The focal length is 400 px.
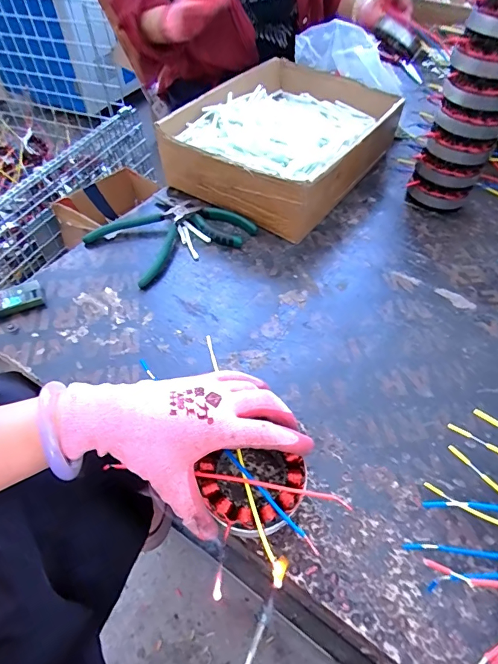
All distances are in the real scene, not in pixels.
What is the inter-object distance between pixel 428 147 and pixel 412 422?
1.269ft

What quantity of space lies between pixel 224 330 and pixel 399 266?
24.7 cm

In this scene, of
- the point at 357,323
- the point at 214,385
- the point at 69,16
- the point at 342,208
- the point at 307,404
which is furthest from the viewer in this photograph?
the point at 69,16

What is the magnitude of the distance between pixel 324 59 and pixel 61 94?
3.119ft

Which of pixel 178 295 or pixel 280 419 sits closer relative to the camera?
pixel 280 419

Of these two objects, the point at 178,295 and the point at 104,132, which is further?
the point at 104,132

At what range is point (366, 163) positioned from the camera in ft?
1.996

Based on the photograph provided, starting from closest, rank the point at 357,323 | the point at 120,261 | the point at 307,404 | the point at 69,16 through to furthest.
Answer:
the point at 307,404
the point at 357,323
the point at 120,261
the point at 69,16

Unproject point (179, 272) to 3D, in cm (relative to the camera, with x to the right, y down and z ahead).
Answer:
(-8.5, -7.4, 49.9)

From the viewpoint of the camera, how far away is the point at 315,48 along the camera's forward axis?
67.1 cm

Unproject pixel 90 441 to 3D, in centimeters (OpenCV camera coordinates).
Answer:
(-10.6, 7.3, 26.9)

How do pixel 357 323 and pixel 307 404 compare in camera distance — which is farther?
pixel 357 323

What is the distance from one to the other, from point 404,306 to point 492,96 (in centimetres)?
26.9

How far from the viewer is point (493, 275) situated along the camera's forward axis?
511mm

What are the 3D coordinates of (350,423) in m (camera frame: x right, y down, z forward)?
(0.096, 0.086, 0.380)

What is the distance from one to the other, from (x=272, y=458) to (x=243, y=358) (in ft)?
0.362

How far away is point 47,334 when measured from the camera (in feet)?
1.434

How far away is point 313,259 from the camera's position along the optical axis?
20.45 inches

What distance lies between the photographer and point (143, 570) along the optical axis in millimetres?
791

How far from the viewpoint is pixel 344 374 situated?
41.4cm

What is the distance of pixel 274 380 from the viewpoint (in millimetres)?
404

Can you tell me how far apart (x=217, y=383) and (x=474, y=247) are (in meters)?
0.424

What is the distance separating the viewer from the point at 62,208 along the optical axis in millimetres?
1058
